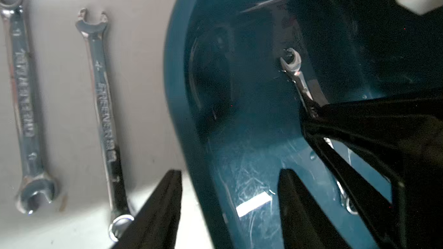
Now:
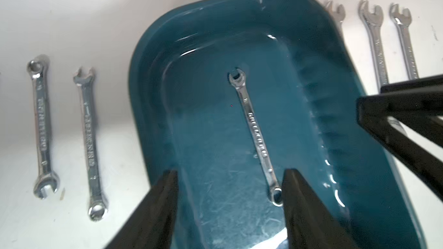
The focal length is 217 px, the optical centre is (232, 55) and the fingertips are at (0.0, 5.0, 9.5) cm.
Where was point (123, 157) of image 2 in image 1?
[156, 148]
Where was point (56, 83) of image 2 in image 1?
[45, 29]
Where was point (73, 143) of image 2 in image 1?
[78, 127]
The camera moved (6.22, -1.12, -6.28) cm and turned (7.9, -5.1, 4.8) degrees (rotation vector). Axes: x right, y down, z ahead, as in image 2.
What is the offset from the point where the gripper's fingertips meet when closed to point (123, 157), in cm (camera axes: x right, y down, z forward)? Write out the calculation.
Match in image 1: (156, 148)
Lens distortion: small
With the camera's turn undone = (156, 148) rotated by (-7.9, 5.1, -4.8) degrees = (182, 189)
Parallax in x = 182 - 123 = 59 px
Pixels from centre = 182 - 232 = -50 px
Depth = (focal length · move right - pixels from centre · move ahead) / parallax = (217 · 6.22 - (-50) · (-6.28)) / 59 = (1349.74 - 314) / 59 = 1035.74 / 59 = 17.6 cm
Right of the camera ≈ -8.8 cm
Down from the camera ≈ 7.7 cm
Offset = (right, down, depth) - fingertips = (-8.8, 7.7, 17.6) - (0.0, 5.0, 9.5) = (-8.8, 2.7, 8.1) cm
Is that point where the fingertips would close? no
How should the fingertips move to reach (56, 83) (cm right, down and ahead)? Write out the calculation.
Match in image 1: (45, 29)
Lens distortion: small
With the camera's turn undone = (45, 29) rotated by (-7.9, 5.1, -4.8) degrees = (76, 74)
Parallax in x = 76 - 56 = 20 px
Pixels from centre = 76 - 232 = -156 px
Depth = (focal length · move right - pixels from centre · move ahead) / parallax = (217 · 6.22 - (-156) · (-6.28)) / 20 = (1349.74 - 979.68) / 20 = 370.06 / 20 = 18.5 cm
Right of the camera ≈ -15.0 cm
Down from the camera ≈ 2.2 cm
Offset = (right, down, depth) - fingertips = (-15.0, 2.2, 18.5) - (0.0, 5.0, 9.5) = (-15.0, -2.8, 9.0) cm
Is that point where the fingertips would close? no
